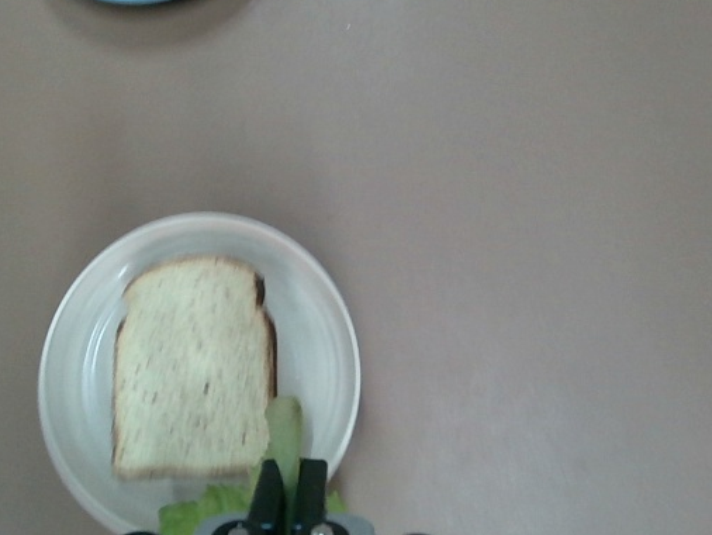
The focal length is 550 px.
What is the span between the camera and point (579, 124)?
0.362 meters

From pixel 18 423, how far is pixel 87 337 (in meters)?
0.079

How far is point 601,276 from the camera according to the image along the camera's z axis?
1.124 ft

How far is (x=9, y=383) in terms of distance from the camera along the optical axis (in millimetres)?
346

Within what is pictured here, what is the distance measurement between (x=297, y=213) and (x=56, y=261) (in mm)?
167

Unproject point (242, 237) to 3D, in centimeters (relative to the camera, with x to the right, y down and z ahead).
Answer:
(-7.0, -1.8, 33.5)

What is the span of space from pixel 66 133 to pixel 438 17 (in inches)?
10.63

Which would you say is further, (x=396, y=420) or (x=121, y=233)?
(x=121, y=233)

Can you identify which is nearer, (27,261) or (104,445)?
(104,445)

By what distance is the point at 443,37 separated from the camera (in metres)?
0.378

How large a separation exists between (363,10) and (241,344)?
243 mm

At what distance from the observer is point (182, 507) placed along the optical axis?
6.80 inches

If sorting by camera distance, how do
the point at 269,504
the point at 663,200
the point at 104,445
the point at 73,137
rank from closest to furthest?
the point at 269,504 → the point at 104,445 → the point at 663,200 → the point at 73,137

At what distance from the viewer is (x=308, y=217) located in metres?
0.358

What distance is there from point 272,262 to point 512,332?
154 mm

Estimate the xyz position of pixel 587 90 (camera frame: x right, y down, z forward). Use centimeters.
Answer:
(15.1, -11.5, 36.6)

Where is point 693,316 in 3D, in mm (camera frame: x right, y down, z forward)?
(204, 30, 336)

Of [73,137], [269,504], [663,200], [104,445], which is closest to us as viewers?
[269,504]

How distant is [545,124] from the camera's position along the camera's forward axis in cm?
36.3

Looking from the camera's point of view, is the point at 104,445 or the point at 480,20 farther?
the point at 480,20

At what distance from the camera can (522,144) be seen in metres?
0.361

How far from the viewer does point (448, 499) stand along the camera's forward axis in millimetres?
321

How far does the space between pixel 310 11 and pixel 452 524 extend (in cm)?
35.0
